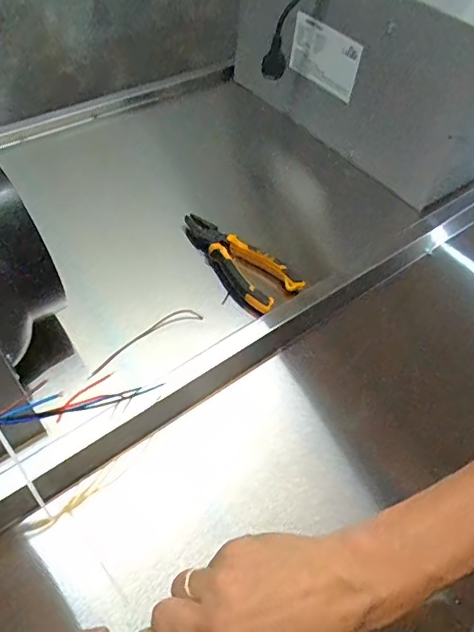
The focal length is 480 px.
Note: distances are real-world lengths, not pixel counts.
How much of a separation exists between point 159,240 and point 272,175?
36.1cm

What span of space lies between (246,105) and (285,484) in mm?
619

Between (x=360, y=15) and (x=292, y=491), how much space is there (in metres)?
0.549

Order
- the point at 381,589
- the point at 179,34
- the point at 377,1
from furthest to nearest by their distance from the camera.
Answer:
1. the point at 179,34
2. the point at 377,1
3. the point at 381,589

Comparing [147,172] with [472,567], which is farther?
[147,172]

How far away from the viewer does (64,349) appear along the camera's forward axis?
1.653 feet

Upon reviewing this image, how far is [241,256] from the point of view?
1.810 feet

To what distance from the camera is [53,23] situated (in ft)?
3.804

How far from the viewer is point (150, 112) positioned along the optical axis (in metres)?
0.936

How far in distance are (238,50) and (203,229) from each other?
377 mm

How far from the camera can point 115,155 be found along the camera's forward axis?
1018 mm

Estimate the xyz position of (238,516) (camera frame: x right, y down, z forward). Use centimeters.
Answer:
(0.2, 19.3, 46.4)

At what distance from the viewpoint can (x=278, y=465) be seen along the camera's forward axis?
19.36 inches

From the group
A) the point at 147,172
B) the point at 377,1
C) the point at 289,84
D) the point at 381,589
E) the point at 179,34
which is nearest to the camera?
the point at 381,589

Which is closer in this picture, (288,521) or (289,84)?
(288,521)

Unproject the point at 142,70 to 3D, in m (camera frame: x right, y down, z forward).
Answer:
(-0.252, -0.656, 1.283)

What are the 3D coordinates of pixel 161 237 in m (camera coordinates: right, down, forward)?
(-0.177, -0.183, 1.118)

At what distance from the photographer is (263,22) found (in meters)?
0.688

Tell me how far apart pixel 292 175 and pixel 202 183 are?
0.236 m

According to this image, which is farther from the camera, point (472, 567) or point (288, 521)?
point (288, 521)

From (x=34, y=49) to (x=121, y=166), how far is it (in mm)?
455

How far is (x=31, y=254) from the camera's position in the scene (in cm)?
36.8

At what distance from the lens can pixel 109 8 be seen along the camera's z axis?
1179mm
